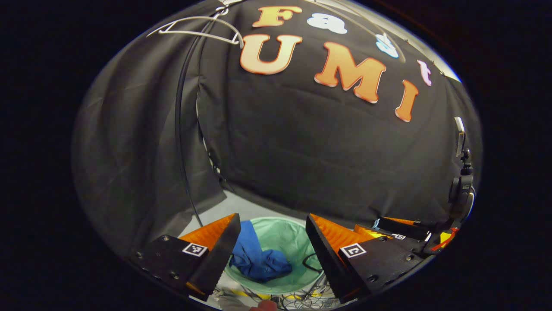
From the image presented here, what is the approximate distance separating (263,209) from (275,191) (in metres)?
0.18

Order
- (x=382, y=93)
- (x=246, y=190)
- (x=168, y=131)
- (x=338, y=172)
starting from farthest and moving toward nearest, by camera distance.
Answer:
(x=246, y=190)
(x=338, y=172)
(x=168, y=131)
(x=382, y=93)

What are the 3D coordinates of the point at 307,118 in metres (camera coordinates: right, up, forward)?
(0.164, 0.221, 0.657)

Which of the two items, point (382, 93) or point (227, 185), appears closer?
point (382, 93)

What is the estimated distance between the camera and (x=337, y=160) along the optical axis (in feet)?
2.42

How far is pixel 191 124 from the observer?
716 mm

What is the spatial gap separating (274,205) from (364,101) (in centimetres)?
97.9

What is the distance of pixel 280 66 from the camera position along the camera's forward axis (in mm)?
538

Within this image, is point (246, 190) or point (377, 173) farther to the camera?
point (246, 190)

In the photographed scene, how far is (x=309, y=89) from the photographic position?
0.58m

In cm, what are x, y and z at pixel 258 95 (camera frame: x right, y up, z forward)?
(-8.5, 36.6, 65.4)

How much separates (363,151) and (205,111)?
3.272ft

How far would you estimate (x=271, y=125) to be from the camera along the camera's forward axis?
0.72 meters

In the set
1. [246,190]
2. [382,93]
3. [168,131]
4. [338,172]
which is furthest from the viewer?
[246,190]

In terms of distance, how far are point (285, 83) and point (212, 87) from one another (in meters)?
0.43

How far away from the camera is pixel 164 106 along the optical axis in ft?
1.64

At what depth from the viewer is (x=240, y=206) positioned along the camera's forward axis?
0.94 meters

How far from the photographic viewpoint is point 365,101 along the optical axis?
53.9cm

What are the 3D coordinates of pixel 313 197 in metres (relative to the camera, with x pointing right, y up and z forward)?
(0.269, -0.319, 0.911)

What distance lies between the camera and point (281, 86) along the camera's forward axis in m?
0.60

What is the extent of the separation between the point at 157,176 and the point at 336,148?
3.428 ft

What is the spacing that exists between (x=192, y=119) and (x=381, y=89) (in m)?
1.10

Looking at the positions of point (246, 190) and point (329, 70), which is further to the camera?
point (246, 190)
